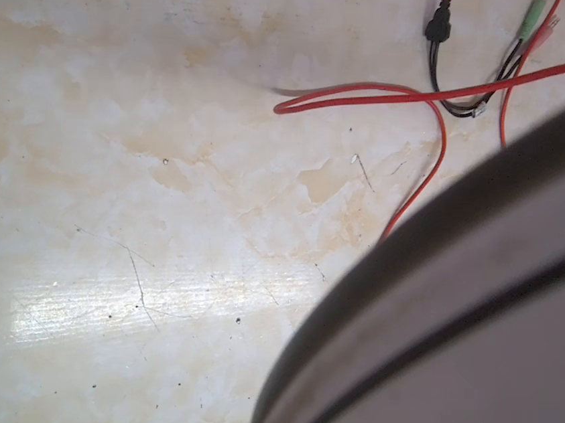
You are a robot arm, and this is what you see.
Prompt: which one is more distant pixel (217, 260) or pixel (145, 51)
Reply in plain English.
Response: pixel (217, 260)

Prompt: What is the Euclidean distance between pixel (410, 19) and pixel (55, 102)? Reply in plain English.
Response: Straight line: 25.4 centimetres.

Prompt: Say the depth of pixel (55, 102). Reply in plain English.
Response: It's about 25.2 centimetres away.

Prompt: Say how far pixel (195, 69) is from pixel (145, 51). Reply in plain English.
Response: The distance is about 3.2 centimetres.

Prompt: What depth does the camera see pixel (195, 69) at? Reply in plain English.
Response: 28.2 centimetres, roughly.

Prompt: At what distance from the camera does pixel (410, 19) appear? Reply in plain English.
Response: About 34.1 centimetres.

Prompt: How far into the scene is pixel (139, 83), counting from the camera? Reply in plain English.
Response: The camera is 26.9 centimetres from pixel (139, 83).

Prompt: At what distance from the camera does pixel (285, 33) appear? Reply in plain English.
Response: 30.2 centimetres or so.

